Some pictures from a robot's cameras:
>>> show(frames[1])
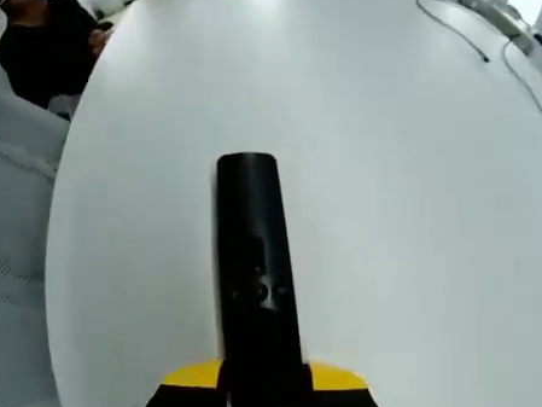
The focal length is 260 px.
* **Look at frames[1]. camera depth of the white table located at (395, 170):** 6.6 inches
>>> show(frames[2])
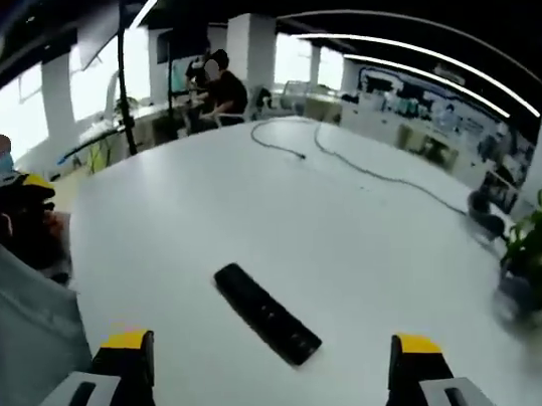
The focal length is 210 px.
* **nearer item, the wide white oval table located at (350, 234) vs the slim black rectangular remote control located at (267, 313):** the slim black rectangular remote control
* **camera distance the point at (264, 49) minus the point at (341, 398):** 110.2 inches
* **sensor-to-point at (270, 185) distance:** 18.1 inches
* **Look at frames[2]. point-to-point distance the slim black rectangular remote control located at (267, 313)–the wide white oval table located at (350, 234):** 7.9 inches
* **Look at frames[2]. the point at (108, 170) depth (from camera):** 22.3 inches
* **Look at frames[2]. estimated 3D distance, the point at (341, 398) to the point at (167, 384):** 6.9 inches
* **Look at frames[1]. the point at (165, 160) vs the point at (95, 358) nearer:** the point at (95, 358)
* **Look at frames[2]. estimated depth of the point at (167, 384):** 5.3 inches
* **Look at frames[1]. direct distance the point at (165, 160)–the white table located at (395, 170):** 6.6 inches
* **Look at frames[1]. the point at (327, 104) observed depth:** 7.8 inches
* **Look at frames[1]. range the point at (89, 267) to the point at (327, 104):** 8.7 inches
